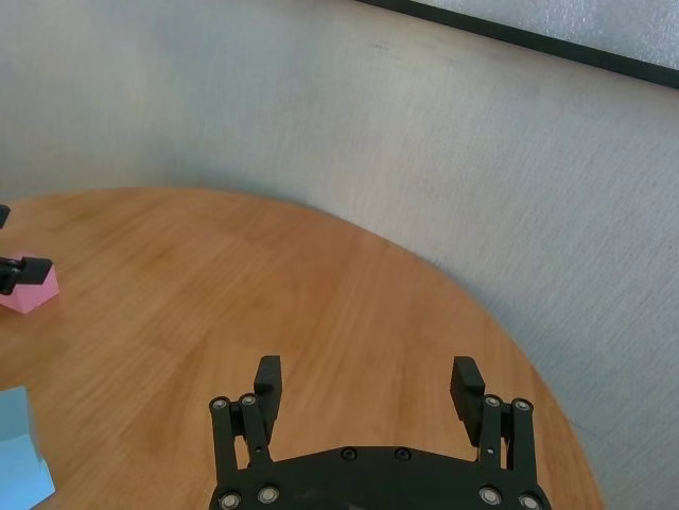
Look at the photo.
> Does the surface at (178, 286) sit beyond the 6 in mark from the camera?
Yes
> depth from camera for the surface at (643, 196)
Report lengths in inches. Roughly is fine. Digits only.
14
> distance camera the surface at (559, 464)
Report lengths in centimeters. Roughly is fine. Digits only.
30
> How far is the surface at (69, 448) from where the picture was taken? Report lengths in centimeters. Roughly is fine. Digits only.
24
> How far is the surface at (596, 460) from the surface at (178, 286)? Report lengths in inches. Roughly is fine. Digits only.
20
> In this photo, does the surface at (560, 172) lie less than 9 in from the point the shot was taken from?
No
